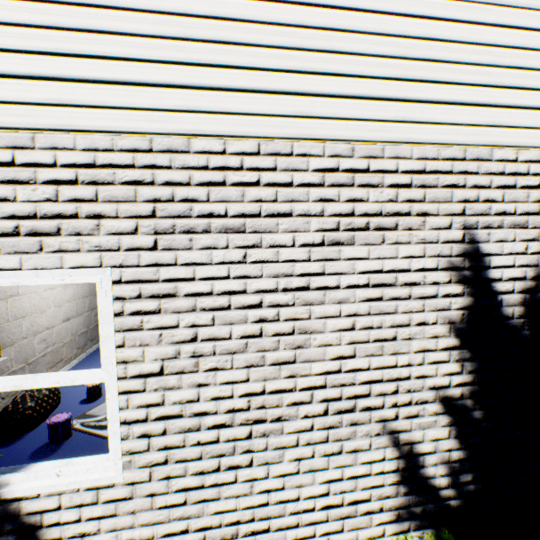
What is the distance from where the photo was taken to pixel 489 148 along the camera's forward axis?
2472 millimetres

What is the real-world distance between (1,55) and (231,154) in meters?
1.60

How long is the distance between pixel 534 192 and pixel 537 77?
1.00m

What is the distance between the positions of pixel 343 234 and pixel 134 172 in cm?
164

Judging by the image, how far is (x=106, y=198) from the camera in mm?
2006

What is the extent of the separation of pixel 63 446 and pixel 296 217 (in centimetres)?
460

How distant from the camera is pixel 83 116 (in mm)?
1952

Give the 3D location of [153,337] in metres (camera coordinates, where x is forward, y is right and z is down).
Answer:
(2.11, -0.87, 0.50)

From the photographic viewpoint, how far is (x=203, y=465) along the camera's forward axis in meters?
2.23

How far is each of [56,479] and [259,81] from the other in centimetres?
331

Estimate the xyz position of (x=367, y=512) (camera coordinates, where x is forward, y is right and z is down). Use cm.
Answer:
(249, 85, 211)

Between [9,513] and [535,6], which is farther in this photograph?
[535,6]

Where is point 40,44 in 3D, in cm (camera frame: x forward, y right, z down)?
(189, -154, -151)

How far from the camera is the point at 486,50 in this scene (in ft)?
7.91

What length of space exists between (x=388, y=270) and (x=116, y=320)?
2163 millimetres

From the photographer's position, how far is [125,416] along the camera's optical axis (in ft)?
6.94

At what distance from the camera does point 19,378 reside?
1.98 metres

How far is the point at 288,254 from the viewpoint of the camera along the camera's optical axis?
2.24 m

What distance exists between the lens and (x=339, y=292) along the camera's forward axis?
7.64ft

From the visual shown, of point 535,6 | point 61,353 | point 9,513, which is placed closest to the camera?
point 9,513

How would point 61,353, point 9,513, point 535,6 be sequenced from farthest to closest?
point 61,353 > point 535,6 > point 9,513

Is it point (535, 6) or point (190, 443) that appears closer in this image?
point (190, 443)
